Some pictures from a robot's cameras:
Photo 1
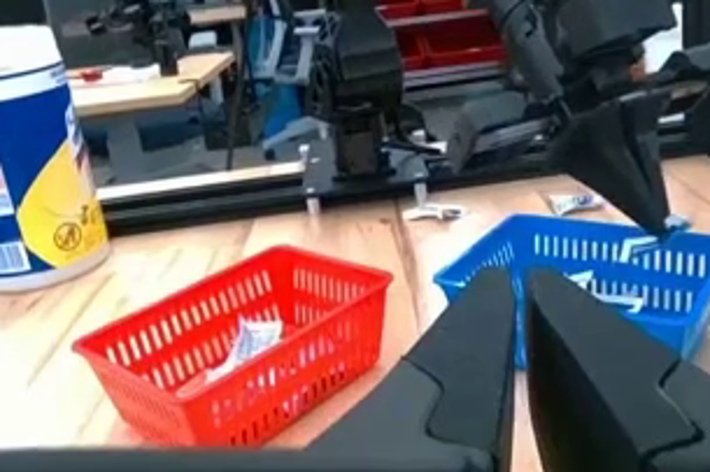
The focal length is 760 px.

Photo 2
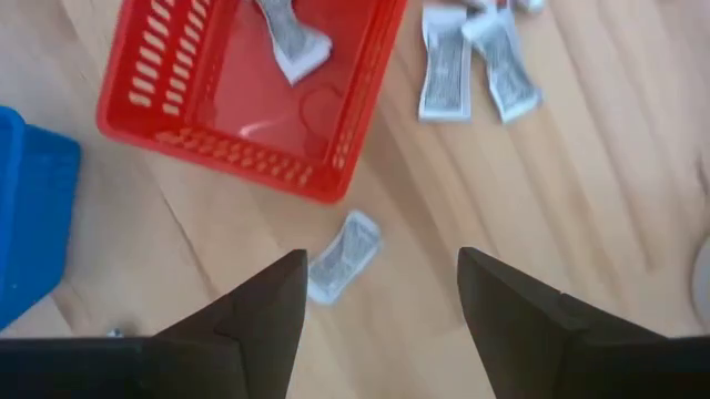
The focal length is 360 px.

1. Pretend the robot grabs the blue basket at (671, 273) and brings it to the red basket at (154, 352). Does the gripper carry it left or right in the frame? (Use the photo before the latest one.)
left
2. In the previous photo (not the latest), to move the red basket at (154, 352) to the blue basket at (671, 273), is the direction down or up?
up
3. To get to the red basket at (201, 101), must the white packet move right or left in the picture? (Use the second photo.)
left
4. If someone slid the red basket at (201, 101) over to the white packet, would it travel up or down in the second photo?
down
